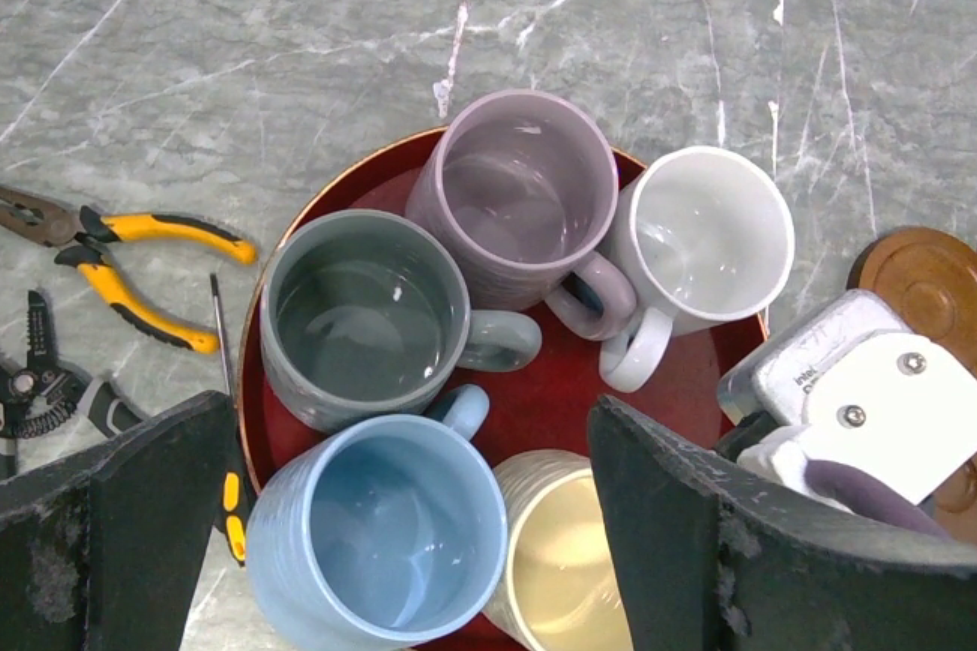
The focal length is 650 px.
Input: Looking at the gripper, is the grey-green cup off to its left or its right?
Output: Left
Input: Still short of the grey-green cup after the jaws advance 4 in straight ahead? Reply YES or NO.
Output: YES
